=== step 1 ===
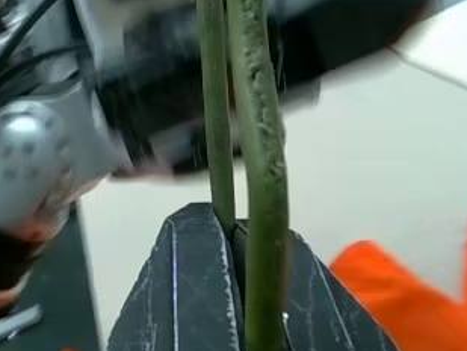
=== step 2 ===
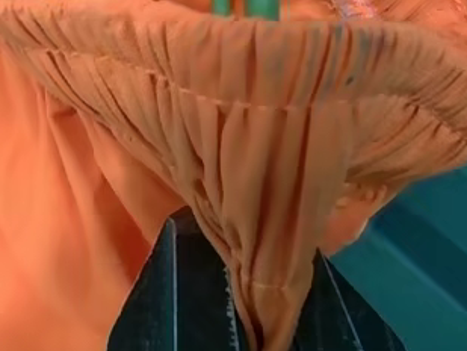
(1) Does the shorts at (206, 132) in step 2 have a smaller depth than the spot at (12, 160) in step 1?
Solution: yes
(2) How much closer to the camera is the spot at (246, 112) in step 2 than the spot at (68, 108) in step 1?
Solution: 8.2 in
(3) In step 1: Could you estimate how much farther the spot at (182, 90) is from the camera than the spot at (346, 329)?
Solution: about 4.2 in
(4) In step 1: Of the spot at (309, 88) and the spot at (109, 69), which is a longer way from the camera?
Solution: the spot at (309, 88)
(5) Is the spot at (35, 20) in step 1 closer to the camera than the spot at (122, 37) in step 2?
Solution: no
